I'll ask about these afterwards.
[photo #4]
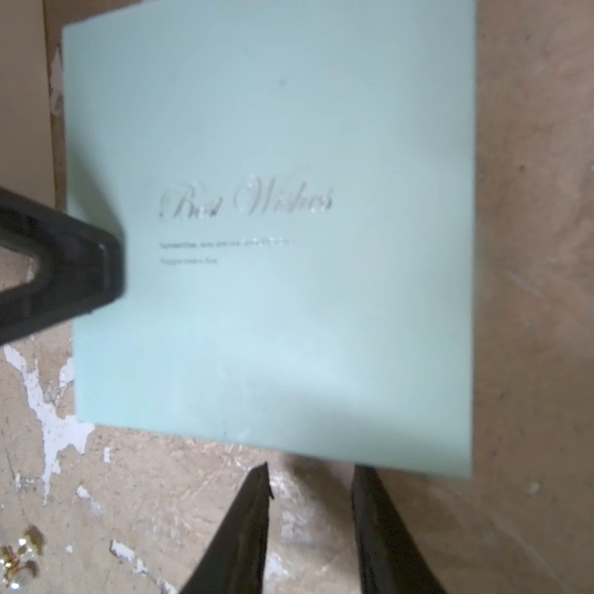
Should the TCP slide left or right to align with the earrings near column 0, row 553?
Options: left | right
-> left
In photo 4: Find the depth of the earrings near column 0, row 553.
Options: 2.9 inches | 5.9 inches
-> 5.9 inches
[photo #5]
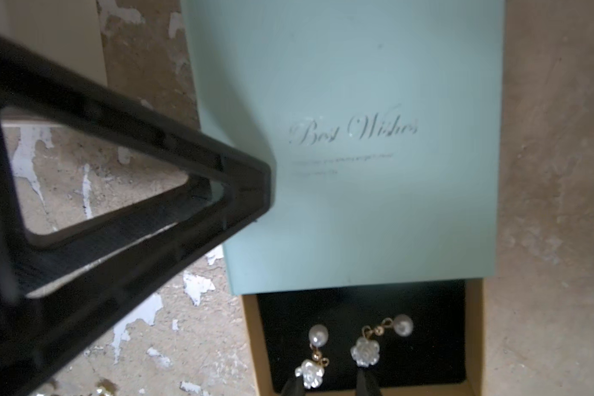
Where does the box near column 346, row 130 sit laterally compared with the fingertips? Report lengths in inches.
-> Right: 0.2 inches.
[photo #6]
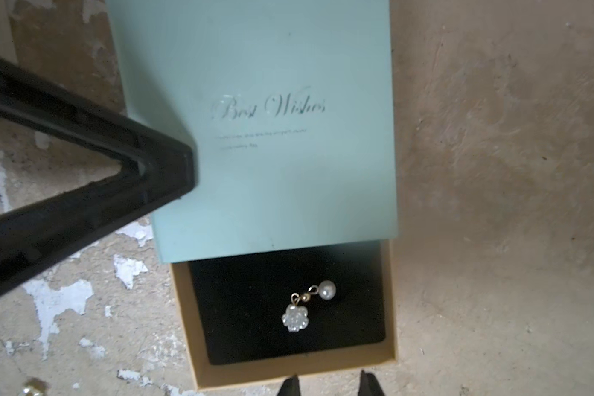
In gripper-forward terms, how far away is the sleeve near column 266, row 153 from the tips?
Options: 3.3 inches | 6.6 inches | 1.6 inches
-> 1.6 inches
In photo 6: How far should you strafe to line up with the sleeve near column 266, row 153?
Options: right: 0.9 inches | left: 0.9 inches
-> left: 0.9 inches
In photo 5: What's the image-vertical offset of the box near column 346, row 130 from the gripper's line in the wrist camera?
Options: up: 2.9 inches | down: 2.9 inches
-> up: 2.9 inches
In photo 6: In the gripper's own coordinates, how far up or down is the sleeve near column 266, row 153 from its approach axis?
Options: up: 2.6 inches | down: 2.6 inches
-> up: 2.6 inches
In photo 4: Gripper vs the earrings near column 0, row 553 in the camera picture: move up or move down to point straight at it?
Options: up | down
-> down
